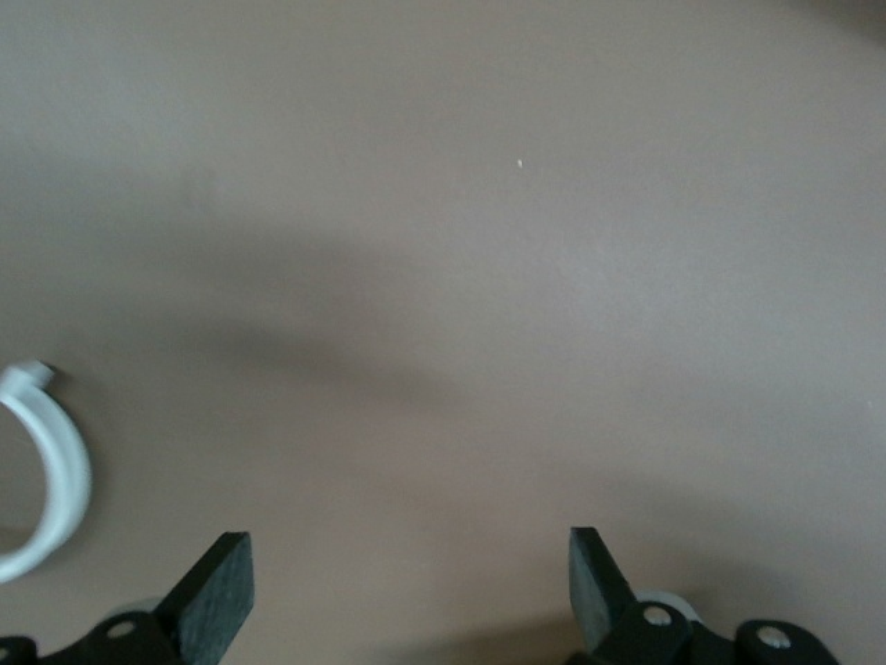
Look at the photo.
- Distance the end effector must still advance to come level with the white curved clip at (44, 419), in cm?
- 20.3 cm.
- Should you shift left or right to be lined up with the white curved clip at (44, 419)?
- Left.
